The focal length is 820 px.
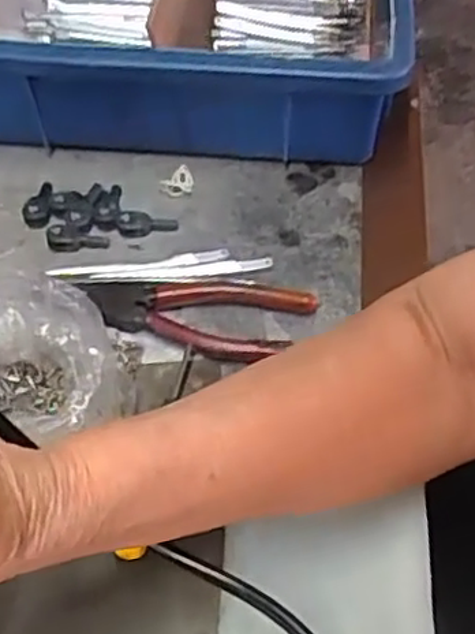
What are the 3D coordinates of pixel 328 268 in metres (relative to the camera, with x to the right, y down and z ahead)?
(0.053, -0.026, 0.475)

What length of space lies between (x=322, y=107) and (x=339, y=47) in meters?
0.109

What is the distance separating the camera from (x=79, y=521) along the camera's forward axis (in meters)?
0.268

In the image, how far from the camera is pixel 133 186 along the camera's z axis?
52.8 centimetres

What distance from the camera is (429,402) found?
1.059 ft

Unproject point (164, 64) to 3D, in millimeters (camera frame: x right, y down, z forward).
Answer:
(-38, -133, 478)

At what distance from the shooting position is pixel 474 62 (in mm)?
1541

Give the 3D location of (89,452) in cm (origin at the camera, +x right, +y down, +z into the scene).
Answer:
(-4.9, 4.7, 27.6)

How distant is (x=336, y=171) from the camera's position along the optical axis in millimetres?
526

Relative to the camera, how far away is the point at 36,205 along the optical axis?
0.506 meters

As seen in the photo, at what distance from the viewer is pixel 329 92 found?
47.6 centimetres

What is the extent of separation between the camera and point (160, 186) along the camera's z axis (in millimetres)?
521

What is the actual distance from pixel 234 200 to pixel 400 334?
22.0 cm

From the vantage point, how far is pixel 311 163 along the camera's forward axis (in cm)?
52.8

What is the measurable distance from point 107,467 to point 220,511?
53mm

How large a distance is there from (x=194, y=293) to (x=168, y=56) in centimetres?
12.7
